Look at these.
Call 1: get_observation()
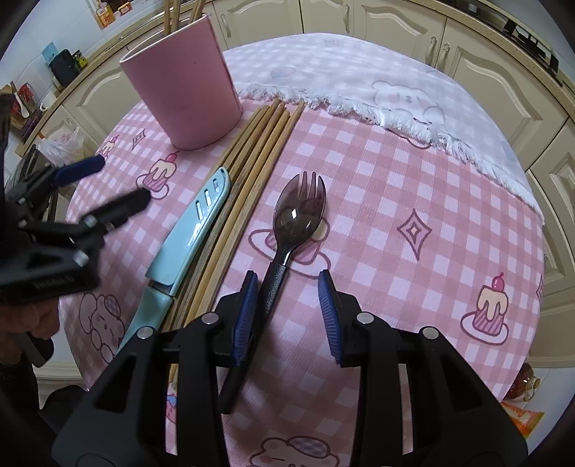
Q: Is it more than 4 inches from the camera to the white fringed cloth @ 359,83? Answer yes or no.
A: Yes
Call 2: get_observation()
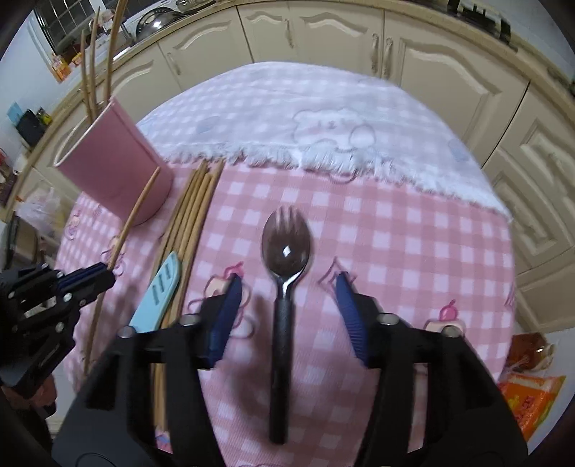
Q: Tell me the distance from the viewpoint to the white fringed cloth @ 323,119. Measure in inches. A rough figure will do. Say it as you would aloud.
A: Eight inches
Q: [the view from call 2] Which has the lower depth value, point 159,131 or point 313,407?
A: Point 313,407
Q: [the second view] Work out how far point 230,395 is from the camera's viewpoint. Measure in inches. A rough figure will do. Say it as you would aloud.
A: Four inches
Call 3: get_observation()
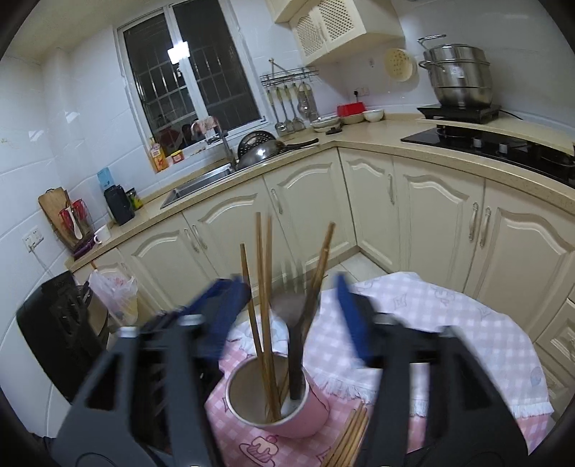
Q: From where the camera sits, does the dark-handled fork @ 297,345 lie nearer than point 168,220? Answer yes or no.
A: Yes
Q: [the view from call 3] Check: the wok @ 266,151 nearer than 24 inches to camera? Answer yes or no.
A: No
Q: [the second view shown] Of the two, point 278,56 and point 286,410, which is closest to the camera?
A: Point 286,410
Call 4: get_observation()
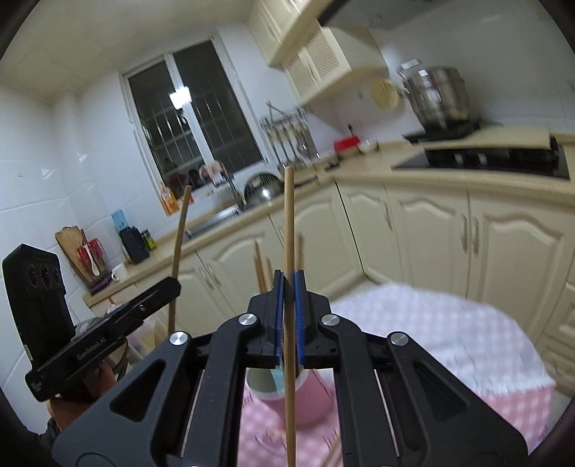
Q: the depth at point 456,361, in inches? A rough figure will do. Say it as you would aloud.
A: Seven inches
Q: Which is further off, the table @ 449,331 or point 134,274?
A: Point 134,274
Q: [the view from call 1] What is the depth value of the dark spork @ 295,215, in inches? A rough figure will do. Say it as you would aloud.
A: Five inches
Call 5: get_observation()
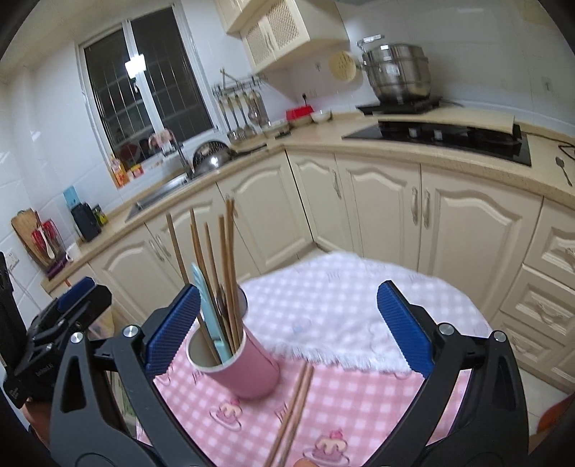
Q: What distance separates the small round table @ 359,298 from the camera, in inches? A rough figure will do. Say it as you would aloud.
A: Thirteen inches
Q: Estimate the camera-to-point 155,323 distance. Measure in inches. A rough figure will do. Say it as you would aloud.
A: Three inches
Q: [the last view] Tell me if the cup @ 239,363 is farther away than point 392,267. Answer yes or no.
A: No
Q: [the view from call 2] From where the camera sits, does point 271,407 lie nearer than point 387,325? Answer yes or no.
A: No
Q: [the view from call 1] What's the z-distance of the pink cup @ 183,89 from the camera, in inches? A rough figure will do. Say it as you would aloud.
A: Five inches
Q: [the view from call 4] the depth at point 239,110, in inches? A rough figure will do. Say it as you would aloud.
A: Sixty-four inches
